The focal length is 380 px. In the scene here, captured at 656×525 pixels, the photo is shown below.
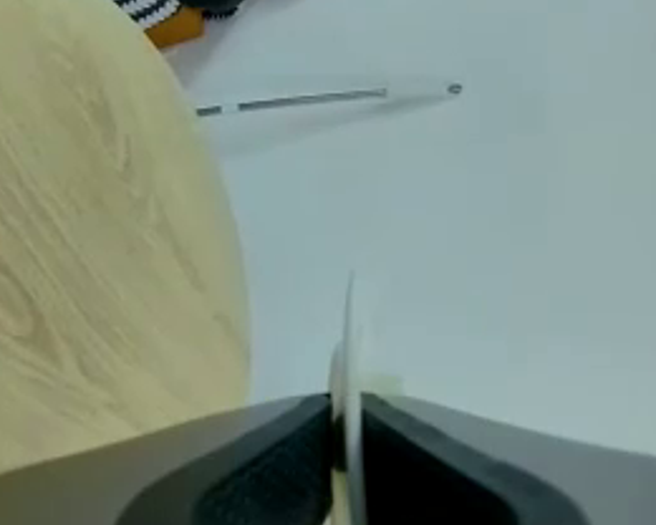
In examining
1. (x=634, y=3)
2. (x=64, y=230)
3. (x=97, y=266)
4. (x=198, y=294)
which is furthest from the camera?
(x=634, y=3)

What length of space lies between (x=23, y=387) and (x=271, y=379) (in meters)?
0.75

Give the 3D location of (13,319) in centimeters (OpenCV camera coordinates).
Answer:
(-19.2, 4.0, 19.9)

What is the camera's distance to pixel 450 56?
0.75 metres

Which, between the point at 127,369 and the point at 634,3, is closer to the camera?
the point at 127,369

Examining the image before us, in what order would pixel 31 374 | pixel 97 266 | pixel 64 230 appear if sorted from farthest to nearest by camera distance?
1. pixel 97 266
2. pixel 64 230
3. pixel 31 374

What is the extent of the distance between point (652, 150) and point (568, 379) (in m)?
0.57

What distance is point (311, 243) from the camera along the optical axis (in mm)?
860

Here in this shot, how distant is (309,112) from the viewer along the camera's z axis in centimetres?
82.6

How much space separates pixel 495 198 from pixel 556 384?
0.46 m

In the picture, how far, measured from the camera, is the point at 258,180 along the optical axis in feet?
2.83

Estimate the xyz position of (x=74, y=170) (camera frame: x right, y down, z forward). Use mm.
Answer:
(-199, -68, 262)

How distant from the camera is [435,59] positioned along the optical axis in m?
0.76

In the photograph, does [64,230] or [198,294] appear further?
[198,294]

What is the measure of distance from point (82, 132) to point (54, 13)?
10.0cm

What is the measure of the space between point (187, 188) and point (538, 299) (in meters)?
0.74

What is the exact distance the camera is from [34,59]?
0.702 feet

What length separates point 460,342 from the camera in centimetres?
82.6

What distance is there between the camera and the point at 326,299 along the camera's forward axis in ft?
2.85

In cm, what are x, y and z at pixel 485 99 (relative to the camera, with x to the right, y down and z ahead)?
(35.1, -35.7, 75.3)

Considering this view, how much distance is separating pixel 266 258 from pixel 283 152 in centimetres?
25.0

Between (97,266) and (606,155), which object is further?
(606,155)

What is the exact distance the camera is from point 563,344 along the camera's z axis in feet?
2.57
